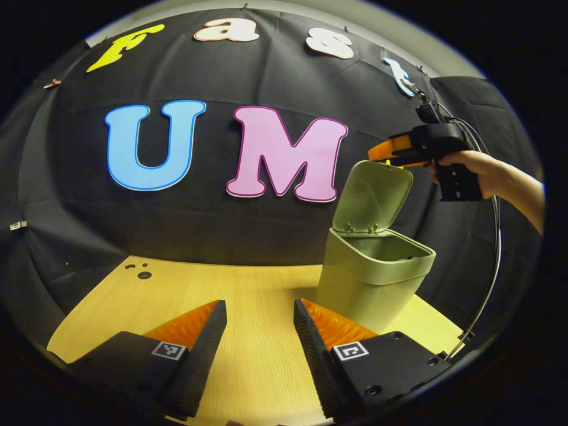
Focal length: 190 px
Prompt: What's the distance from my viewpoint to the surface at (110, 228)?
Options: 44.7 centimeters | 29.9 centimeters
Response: 44.7 centimeters

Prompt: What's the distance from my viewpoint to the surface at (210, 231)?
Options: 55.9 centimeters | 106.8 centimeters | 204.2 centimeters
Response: 55.9 centimeters

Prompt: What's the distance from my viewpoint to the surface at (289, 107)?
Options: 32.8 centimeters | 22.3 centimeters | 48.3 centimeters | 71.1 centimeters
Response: 48.3 centimeters

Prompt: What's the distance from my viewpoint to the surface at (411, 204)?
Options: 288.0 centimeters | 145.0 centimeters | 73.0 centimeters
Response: 73.0 centimeters

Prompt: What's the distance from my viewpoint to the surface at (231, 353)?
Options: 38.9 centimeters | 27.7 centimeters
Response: 27.7 centimeters

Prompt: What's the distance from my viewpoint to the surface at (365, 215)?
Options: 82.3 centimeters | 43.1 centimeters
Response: 43.1 centimeters

